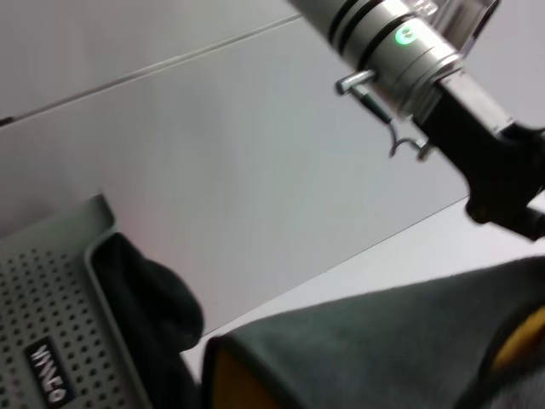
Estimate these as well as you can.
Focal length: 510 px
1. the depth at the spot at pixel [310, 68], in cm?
Its depth is about 66.5 cm.
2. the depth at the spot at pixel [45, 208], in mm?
The spot at pixel [45, 208] sits about 570 mm away.
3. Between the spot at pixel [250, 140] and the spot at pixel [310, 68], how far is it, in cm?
They're about 12.0 cm apart.
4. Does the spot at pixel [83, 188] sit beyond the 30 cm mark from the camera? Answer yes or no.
Yes.
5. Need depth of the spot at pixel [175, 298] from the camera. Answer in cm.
49.1 cm from the camera.
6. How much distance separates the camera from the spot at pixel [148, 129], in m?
The spot at pixel [148, 129] sits about 0.590 m away.
